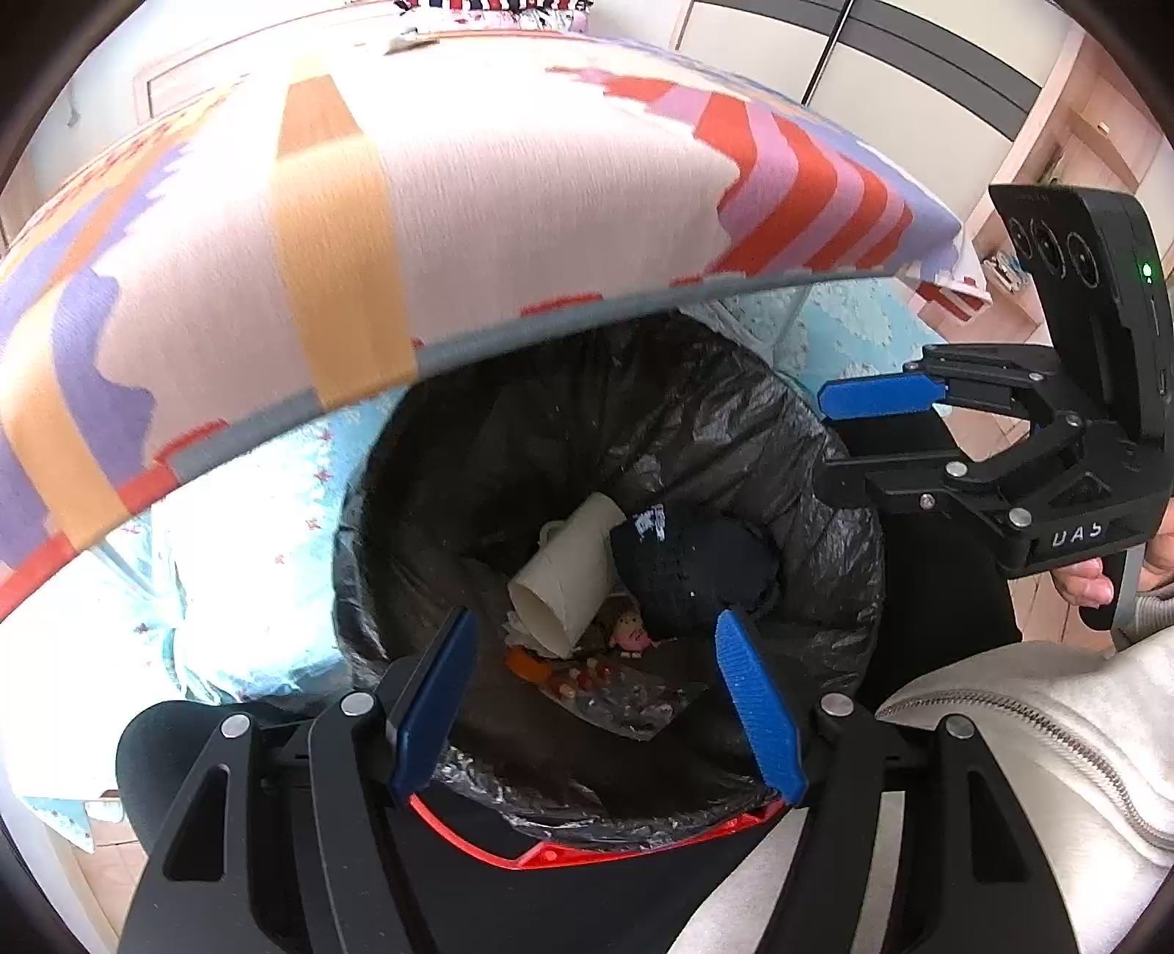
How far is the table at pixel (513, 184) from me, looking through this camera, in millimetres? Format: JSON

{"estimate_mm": 84}

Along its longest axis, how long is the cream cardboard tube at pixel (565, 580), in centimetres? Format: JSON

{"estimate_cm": 10.0}

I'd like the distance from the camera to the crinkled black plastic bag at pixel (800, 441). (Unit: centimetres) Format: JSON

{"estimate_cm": 22.6}

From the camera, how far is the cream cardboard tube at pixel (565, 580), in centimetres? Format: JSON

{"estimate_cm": 25.8}

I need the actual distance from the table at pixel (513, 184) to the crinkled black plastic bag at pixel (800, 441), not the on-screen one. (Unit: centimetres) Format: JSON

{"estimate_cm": 19.6}

